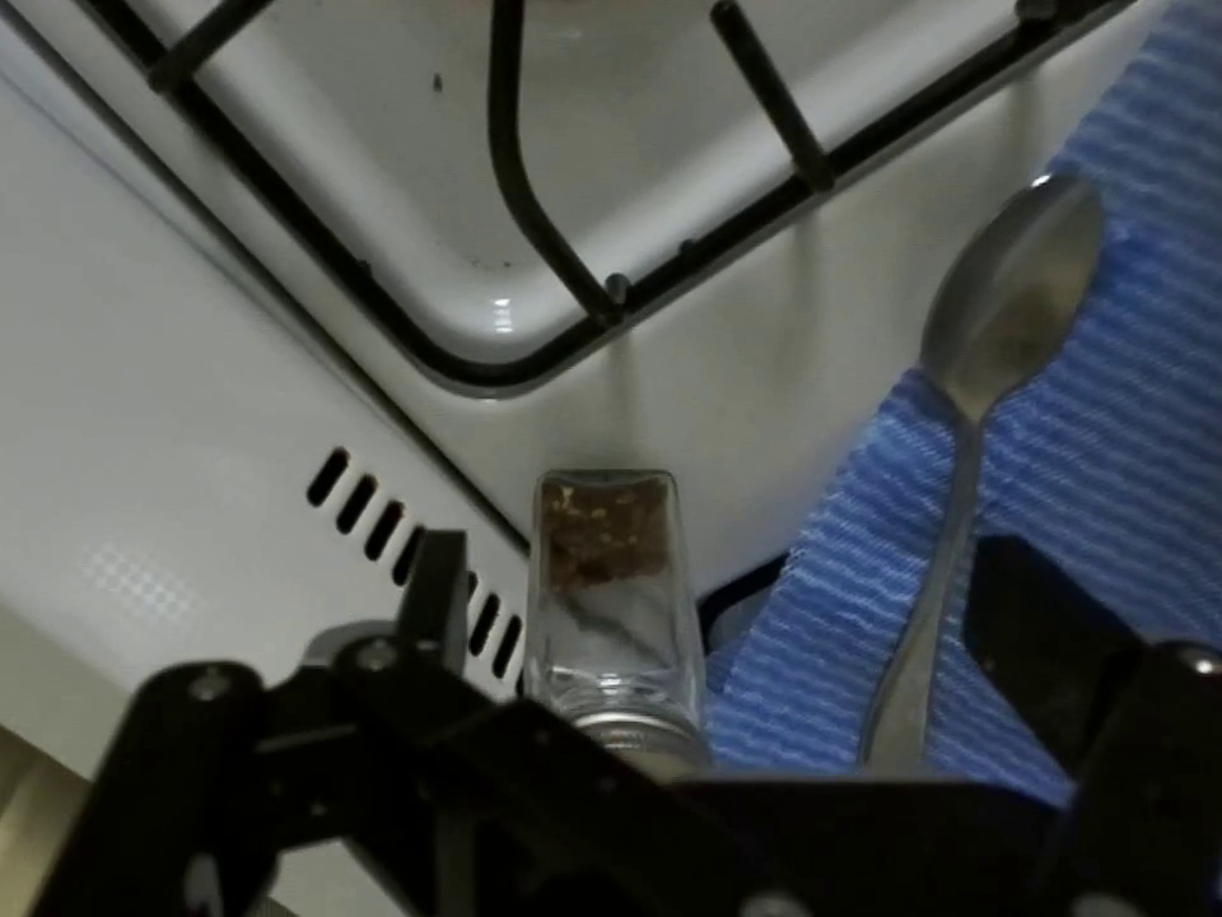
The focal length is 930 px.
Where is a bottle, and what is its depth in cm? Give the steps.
Location: (606, 599)
Opposite edges: (529, 629), (697, 619)
Span in pixels = sqrt((697 - 529)^2 + (629 - 619)^2) = 168 px
Real span ≈ 4.2 cm
Distance = focal length * real span / span in pixels = 930 * 4.2 / 168 = 23.2 cm
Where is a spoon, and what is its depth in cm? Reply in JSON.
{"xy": [1013, 306], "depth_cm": 23.6}
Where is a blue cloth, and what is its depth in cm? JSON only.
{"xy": [1204, 383], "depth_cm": 23.8}
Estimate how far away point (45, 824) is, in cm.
25.7
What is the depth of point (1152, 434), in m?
0.244
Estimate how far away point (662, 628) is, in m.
0.227
